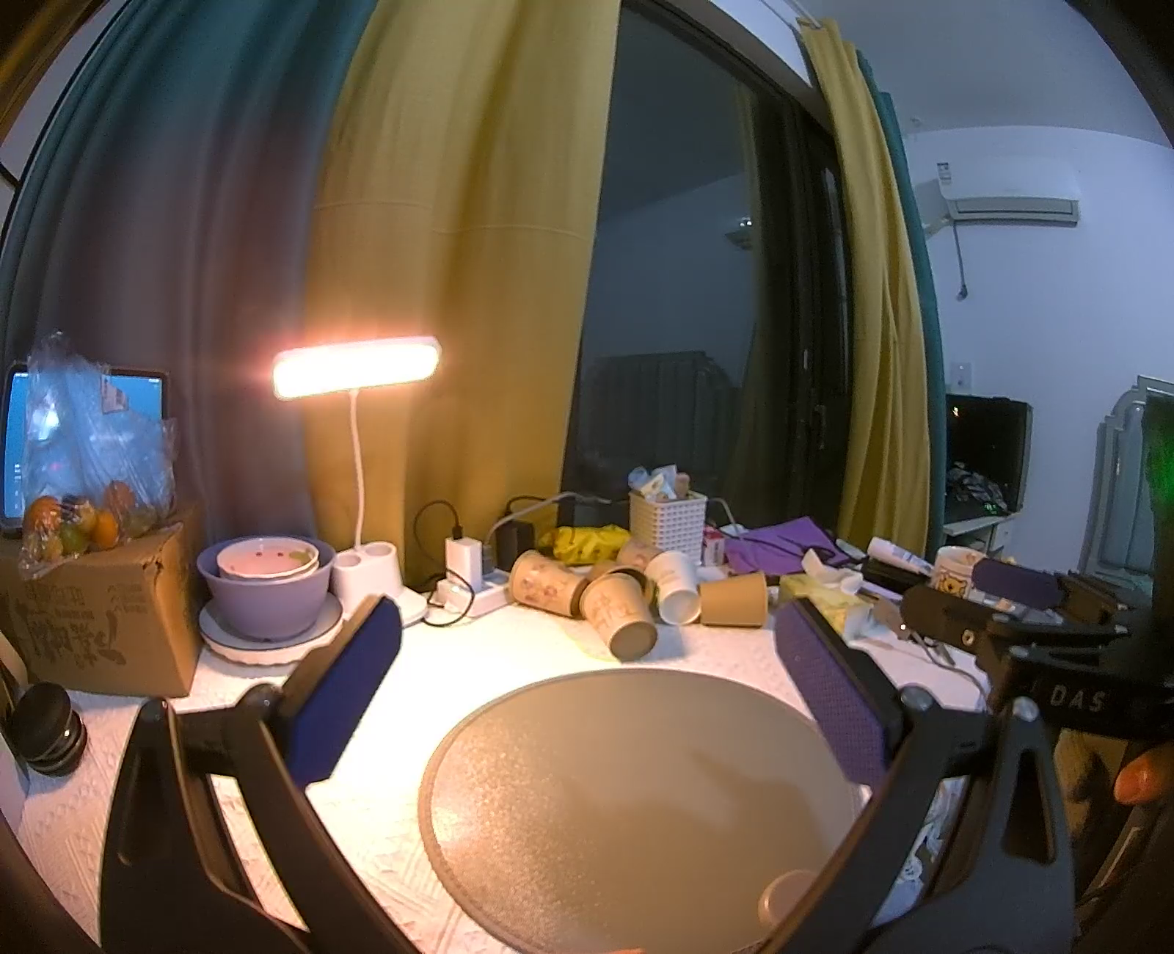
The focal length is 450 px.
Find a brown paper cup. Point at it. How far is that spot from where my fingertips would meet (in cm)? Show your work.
Where the fingertips would meet: at (581, 591), depth: about 13.1 cm
Brown paper cup: at (540, 581), depth: about 52.9 cm
Ahead = object depth - fingertip depth = 52.9 - 13.1 = 39.8 cm
Right of the fingertips: about -5.0 cm
Down from the fingertips: about 9.4 cm
Distance = sqrt(ahead^2 + right^2 + down^2) = sqrt(39.8^2 + (-5.0)^2 + 9.4^2) = 41.2 cm
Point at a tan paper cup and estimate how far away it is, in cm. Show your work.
Pixel: (617, 614)
Opposite edges: (596, 630), (645, 603)
Apparent span = sqrt((645 - 596)^2 + (630 - 603)^2) = 56 px
Real span: about 5.8 cm
Distance = focal length * real span / apparent span = 450 * 5.8 / 56 = 46.6 cm
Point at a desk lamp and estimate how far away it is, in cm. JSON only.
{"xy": [365, 571], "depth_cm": 46.6}
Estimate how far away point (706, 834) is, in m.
0.206
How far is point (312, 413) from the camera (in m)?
0.431
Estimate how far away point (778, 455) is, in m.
1.252
